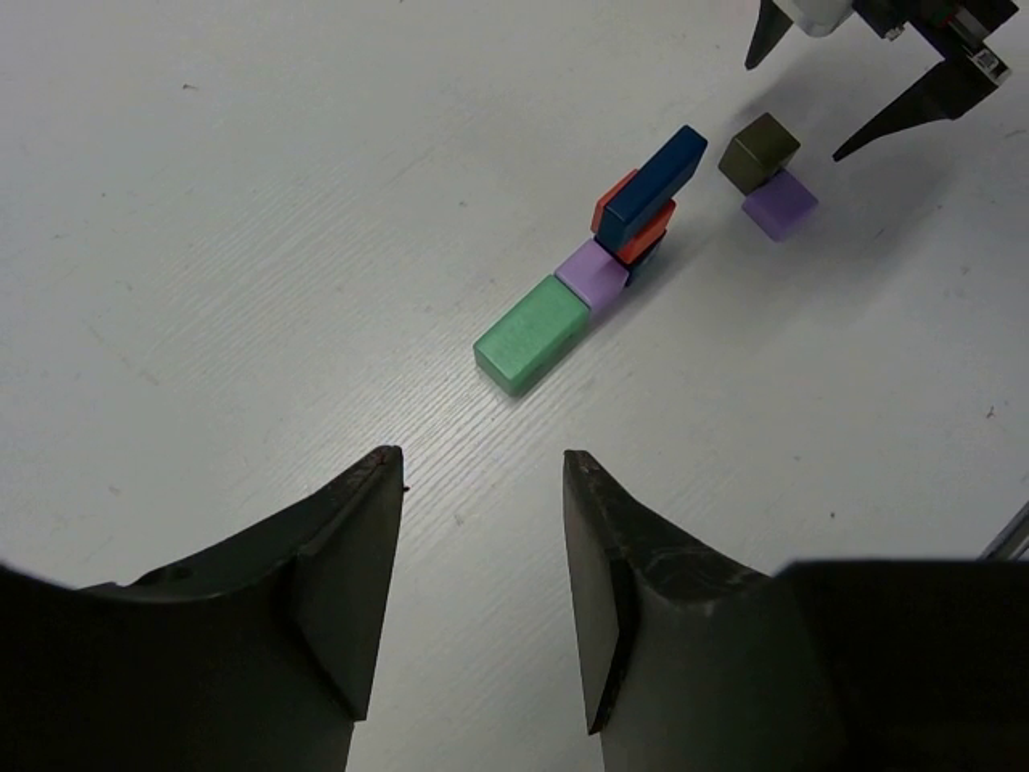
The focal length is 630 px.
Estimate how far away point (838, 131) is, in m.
0.392
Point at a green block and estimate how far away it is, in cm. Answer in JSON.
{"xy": [544, 322], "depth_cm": 33.4}
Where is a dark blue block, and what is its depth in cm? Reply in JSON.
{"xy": [672, 164], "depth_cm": 29.0}
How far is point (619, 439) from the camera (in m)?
0.348
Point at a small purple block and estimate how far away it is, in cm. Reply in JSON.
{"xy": [780, 205], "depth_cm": 36.5}
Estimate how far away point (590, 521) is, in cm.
10.1
